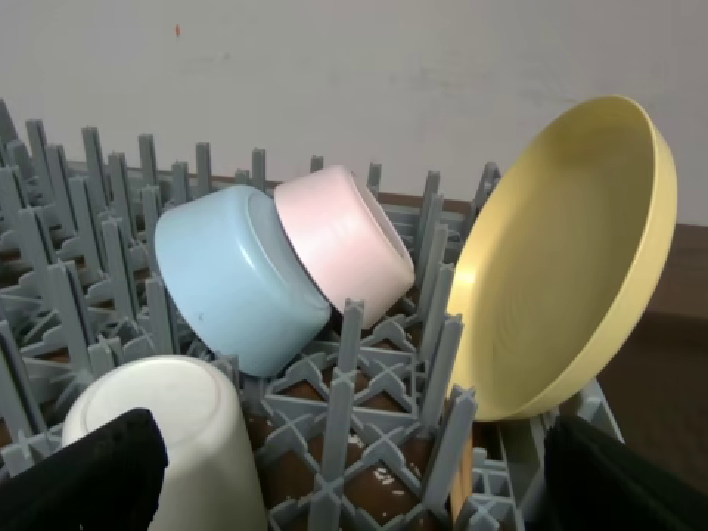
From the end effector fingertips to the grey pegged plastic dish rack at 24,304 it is three hundred thirty-seven millimetres.
